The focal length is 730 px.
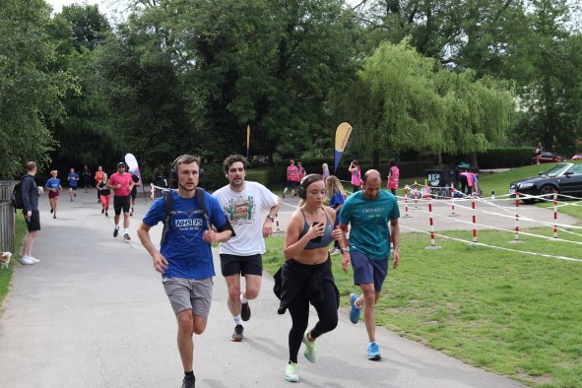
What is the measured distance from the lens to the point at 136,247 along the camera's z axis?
15449 millimetres

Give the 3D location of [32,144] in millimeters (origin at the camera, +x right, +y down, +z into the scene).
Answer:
(-7291, -1400, 20581)

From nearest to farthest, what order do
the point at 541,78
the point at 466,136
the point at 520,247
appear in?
1. the point at 520,247
2. the point at 466,136
3. the point at 541,78

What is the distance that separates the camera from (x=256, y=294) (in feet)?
24.2

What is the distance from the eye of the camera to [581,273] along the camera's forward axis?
11.0 metres

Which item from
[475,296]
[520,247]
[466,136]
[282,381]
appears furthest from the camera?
[466,136]

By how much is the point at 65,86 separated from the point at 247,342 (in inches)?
614

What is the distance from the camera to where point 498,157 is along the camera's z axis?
57.2m

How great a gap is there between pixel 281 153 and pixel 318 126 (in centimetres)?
876

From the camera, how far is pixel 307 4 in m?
40.5

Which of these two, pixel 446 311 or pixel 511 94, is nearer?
pixel 446 311

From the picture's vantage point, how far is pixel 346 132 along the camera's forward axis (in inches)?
625

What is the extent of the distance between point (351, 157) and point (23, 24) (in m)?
30.8

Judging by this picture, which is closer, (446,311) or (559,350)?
(559,350)

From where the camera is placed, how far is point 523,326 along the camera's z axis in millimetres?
7727

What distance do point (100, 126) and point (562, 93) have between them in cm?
3693

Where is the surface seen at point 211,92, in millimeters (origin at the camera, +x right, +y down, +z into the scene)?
(-4393, -5617, 40111)

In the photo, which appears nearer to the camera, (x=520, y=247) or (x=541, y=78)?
(x=520, y=247)

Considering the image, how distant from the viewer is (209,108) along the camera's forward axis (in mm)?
42083

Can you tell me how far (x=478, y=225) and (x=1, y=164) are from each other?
41.7 feet

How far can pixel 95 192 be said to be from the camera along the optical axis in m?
42.8

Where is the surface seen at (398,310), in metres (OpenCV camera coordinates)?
(1.32, 1.43, 8.89)

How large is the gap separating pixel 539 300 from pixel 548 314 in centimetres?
85
